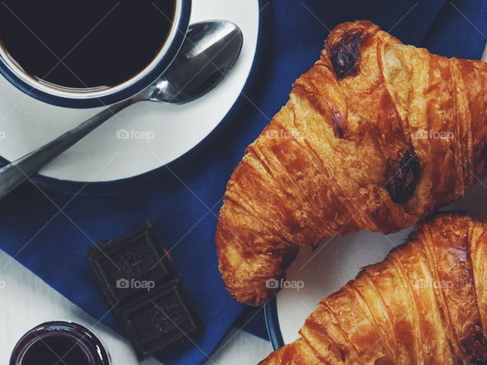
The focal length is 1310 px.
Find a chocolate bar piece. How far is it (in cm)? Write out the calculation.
Pixel: (144, 290)
Opposite edges: (116, 238), (171, 341)
Size in the image = sqrt((171 - 116)^2 + (341 - 238)^2) = 117 px
Physical size ≈ 4.8 cm
Depth = focal length * physical size / size in the image = 1310 * 4.8 / 117 = 53.7 cm
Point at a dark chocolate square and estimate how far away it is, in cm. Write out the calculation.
Pixel: (131, 265)
Opposite edges: (95, 272), (169, 258)
Size in the image = sqrt((169 - 95)^2 + (272 - 258)^2) = 75 px
Physical size ≈ 3.1 cm
Depth = focal length * physical size / size in the image = 1310 * 3.1 / 75 = 54.1 cm
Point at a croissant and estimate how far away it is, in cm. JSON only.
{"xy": [386, 150], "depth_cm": 49.0}
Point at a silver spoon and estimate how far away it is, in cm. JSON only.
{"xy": [170, 88], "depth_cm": 51.7}
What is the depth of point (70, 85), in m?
0.484
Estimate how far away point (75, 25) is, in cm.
47.8
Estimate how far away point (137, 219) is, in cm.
55.0
